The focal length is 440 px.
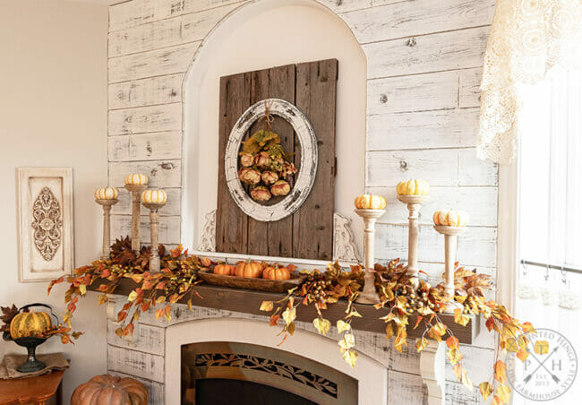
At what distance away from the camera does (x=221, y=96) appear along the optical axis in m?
2.26

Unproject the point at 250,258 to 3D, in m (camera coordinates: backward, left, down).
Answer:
(-2.14, 0.20, 0.27)

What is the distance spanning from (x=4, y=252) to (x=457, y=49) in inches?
98.8

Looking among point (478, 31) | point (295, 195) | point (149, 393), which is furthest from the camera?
point (149, 393)

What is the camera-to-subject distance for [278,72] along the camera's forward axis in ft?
6.88

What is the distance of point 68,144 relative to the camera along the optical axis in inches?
101

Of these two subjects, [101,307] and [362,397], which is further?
[101,307]

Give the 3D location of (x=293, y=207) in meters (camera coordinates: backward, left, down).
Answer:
(-2.03, -0.01, 0.02)

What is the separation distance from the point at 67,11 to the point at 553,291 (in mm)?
2788

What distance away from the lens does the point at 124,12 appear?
2.56 metres

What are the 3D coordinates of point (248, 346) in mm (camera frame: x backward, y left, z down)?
(-2145, 207, 699)

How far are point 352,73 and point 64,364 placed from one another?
6.97 ft

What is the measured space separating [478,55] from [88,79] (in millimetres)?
2124

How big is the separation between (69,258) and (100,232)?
0.22 m

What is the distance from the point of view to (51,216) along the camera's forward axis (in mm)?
2523

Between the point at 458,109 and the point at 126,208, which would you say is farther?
the point at 126,208

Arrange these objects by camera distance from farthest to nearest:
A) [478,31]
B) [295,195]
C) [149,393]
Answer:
[149,393] → [295,195] → [478,31]

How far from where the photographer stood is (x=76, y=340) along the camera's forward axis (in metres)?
2.56

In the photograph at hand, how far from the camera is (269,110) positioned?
82.7 inches

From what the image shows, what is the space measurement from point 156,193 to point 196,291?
0.52 meters

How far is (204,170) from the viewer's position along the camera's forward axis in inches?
93.1

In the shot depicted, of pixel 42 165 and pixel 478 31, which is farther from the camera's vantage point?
pixel 42 165

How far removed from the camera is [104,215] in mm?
2375
